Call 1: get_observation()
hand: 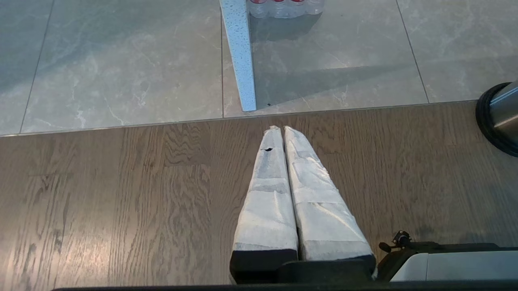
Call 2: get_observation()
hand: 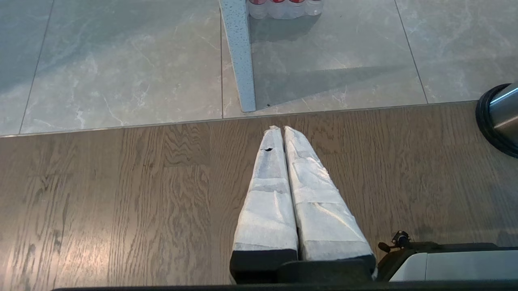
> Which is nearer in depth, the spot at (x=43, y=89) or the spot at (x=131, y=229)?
The spot at (x=131, y=229)
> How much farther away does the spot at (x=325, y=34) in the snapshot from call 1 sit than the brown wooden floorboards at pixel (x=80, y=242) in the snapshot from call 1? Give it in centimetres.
19.5 centimeters
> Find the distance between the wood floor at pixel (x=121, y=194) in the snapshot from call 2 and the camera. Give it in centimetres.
71.8 centimeters
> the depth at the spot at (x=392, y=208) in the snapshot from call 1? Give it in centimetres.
69.0 centimeters
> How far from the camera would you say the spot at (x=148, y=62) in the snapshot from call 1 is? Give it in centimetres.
85.9 centimeters
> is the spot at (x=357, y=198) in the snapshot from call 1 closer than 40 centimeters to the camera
No
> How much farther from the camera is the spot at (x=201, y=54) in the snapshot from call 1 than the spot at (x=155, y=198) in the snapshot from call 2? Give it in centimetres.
15.1 centimeters
